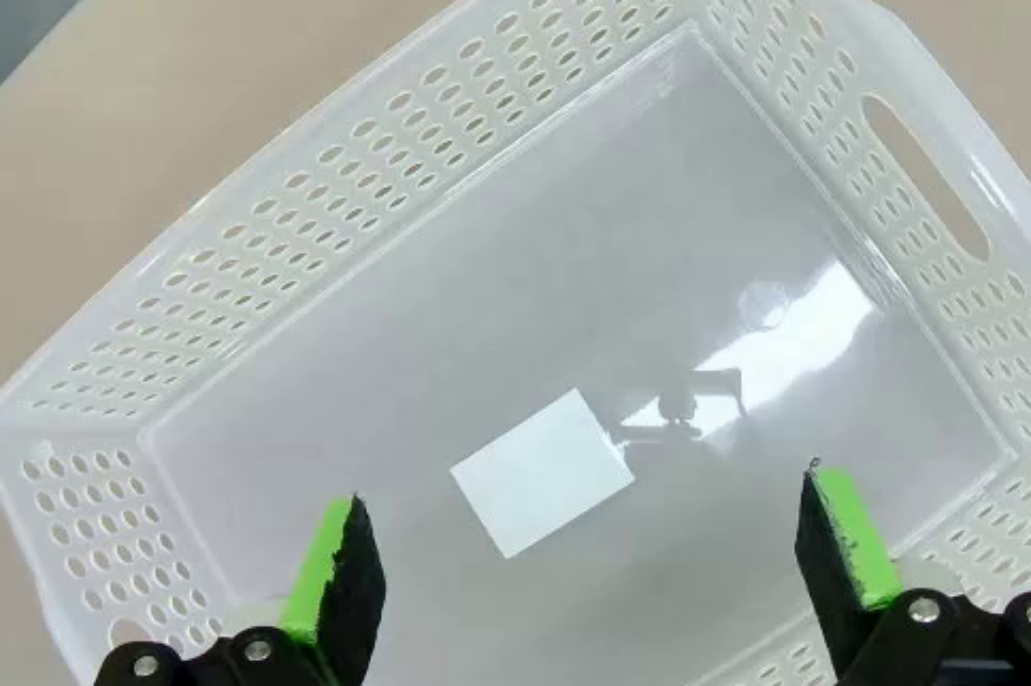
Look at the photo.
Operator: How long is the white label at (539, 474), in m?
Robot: 0.051
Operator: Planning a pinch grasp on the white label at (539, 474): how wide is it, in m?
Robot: 0.035
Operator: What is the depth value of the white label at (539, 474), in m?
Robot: 0.243
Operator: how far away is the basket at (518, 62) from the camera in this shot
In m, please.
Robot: 0.221
